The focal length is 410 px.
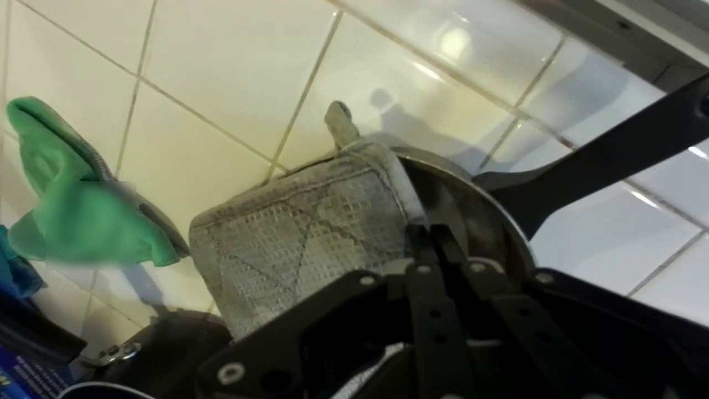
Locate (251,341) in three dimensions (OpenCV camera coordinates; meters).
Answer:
(-0.025, 0.032, 0.095)

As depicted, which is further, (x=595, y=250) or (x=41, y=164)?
(x=41, y=164)

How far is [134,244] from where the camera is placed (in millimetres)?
310

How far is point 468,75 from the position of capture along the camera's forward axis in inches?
8.68

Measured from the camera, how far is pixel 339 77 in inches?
9.49

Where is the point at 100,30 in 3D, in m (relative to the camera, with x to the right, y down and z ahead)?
(-0.175, -0.117, 0.277)

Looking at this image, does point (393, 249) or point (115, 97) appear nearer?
point (393, 249)

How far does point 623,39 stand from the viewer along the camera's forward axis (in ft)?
1.108

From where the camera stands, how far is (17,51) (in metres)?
0.306

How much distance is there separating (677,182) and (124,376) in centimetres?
35.3

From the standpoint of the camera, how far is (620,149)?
0.156m

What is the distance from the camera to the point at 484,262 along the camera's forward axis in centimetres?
13.2

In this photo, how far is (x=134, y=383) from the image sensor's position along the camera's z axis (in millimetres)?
271

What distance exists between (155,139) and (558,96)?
0.871 ft

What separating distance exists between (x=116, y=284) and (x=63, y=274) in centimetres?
6.5

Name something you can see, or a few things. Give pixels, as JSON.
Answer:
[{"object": "towel", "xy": [299, 238]}, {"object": "pot", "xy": [490, 232]}]

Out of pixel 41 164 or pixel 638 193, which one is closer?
pixel 638 193

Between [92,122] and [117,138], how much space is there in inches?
0.94
